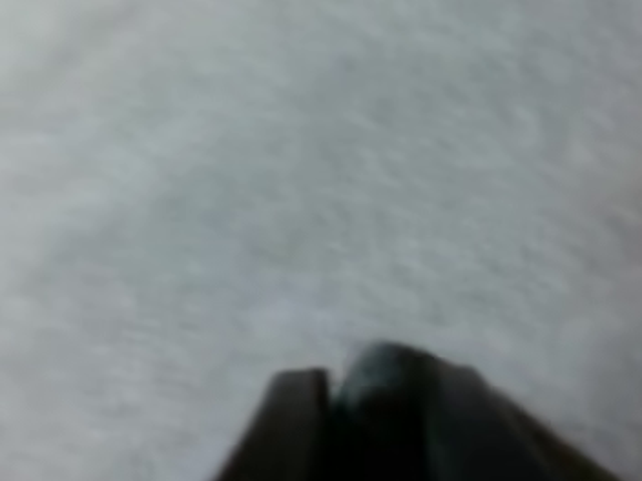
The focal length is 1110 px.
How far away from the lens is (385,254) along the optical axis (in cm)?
27.4

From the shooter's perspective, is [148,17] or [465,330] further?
[148,17]

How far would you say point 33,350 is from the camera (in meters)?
0.37

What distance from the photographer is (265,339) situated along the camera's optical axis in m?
0.30

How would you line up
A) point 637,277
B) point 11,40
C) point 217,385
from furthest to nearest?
point 11,40 > point 217,385 > point 637,277

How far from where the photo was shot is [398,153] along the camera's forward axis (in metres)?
0.27

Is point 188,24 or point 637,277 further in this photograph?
point 188,24

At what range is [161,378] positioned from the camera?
0.33 m

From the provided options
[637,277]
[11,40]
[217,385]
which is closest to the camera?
[637,277]

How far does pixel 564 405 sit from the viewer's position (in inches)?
9.29

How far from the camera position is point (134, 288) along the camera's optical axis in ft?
1.11

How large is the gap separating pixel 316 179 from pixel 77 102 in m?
0.12

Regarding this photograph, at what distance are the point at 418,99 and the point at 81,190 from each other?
0.14 m

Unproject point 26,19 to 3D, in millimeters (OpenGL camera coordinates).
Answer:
(-105, 79, -396)

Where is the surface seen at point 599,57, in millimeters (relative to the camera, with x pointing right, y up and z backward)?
(60, 39, -237)

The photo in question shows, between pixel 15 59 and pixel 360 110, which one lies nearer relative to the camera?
pixel 360 110

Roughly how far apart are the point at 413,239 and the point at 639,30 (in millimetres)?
73

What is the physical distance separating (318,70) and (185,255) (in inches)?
2.76

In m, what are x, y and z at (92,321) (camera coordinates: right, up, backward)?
(-0.072, -0.025, -0.352)

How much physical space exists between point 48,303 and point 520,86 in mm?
188

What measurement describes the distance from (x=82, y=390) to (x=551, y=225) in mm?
173

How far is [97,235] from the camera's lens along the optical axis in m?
0.35

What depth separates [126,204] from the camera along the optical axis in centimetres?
34.6
